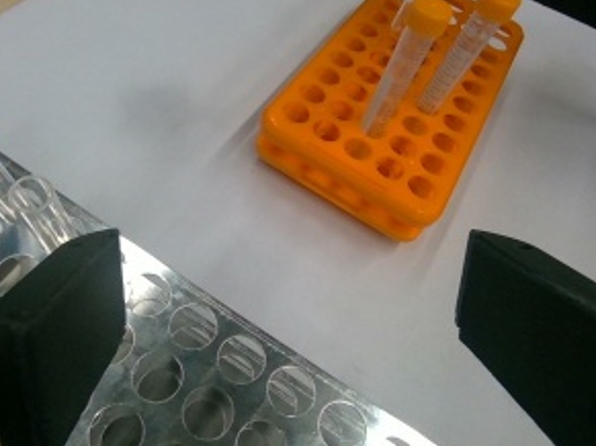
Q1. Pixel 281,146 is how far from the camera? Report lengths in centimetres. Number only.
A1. 28.2

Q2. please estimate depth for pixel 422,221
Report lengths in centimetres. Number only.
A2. 27.0

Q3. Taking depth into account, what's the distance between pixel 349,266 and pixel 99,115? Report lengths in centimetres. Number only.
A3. 20.5

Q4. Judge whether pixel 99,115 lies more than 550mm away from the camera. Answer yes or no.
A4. no

